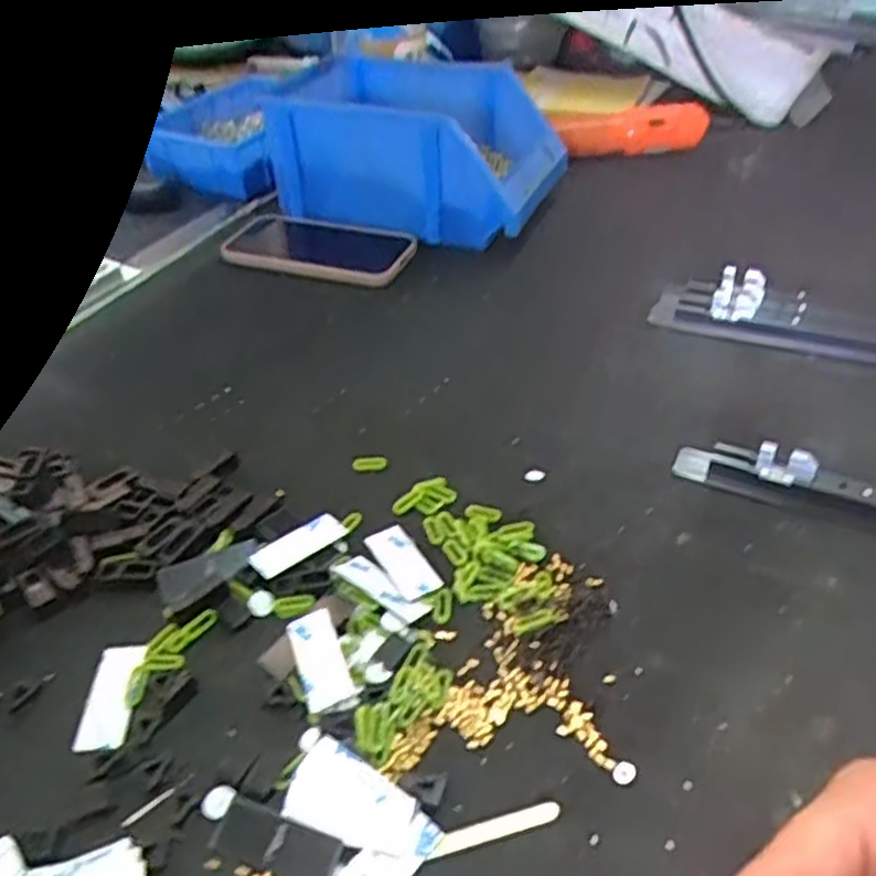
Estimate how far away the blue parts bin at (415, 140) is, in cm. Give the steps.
Opposite edges: (265, 140), (567, 158)
True size ≈ 27.2 cm
Size in pixels = sqrt((567 - 265)^2 + (158 - 140)^2) = 303 px
Focal length ≈ 760 px
Depth = focal length * true size / size in pixels = 760 * 27.2 / 303 = 68.2 cm
